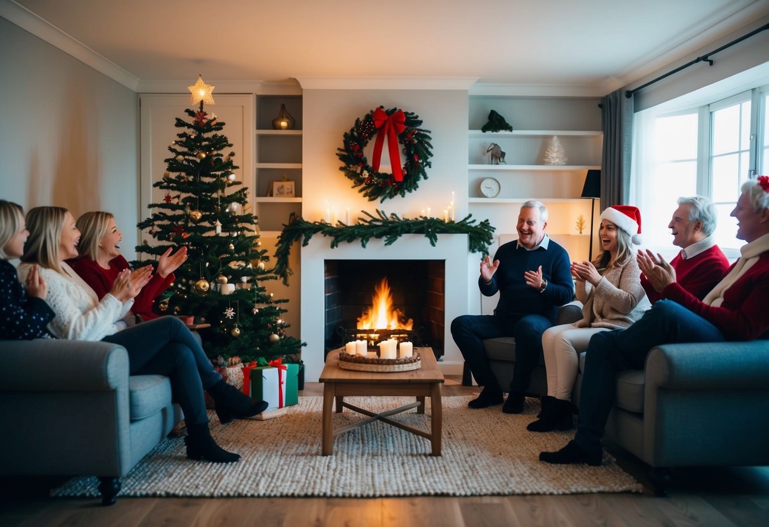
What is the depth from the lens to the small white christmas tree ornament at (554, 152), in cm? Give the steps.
Edges: (554, 135), (554, 165)
Real span parallel to the image plane ≈ 26.0 cm
Apparent span = 165 - 135 = 30 px
Focal length ≈ 620 px
Depth = focal length * real span / apparent span = 620 * 26.0 / 30 = 537.3 cm
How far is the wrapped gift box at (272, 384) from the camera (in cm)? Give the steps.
Edges: (249, 386), (297, 386)
Real span parallel to the image plane ≈ 28.6 cm
Apparent span = 297 - 249 = 48 px
Depth = focal length * real span / apparent span = 620 * 28.6 / 48 = 369.4 cm
